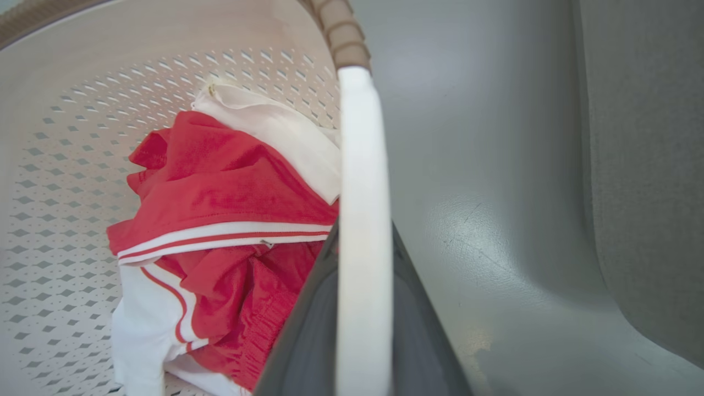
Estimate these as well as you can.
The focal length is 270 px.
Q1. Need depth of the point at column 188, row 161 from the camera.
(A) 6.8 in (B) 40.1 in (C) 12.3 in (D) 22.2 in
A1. (A)

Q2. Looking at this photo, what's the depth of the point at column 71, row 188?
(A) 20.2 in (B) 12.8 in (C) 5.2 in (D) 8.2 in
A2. (D)

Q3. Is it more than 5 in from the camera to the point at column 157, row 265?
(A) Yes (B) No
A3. (A)

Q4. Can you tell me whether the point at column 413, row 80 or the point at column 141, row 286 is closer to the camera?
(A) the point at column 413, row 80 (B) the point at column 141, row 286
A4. (B)

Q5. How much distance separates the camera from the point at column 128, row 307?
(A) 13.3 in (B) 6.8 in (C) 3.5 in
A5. (B)

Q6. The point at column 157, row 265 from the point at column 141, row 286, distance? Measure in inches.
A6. 0.8 in.

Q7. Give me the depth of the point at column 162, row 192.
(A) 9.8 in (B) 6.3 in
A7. (B)

